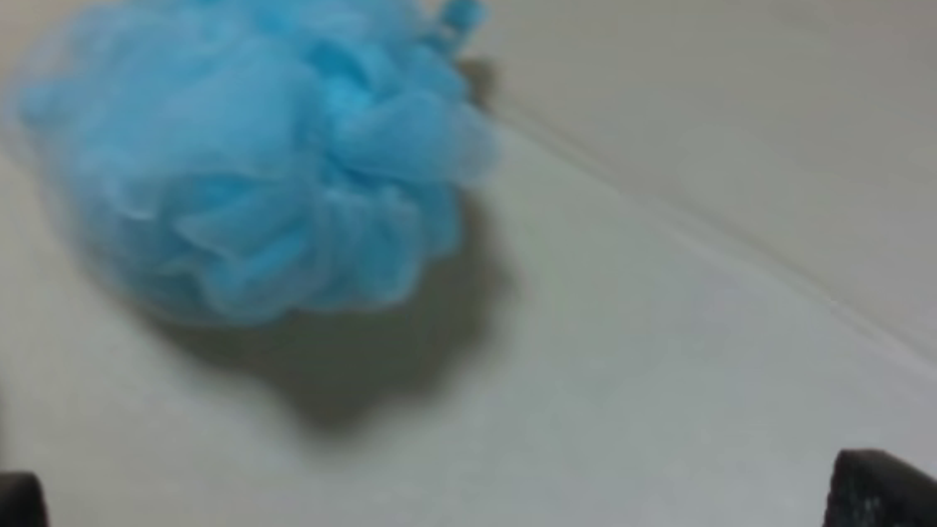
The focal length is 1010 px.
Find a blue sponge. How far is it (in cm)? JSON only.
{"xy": [256, 125], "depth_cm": 28.1}
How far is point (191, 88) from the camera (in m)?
0.286
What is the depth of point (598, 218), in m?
0.428
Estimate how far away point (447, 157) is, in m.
0.322
